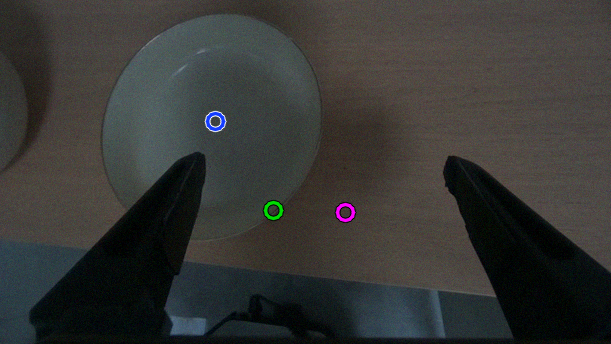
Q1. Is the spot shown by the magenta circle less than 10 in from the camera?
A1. Yes

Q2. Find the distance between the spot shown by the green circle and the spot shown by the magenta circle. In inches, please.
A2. Estimated: 1.8 in.

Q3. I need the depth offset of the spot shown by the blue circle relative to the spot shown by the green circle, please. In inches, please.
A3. Looks like 1.5 in.

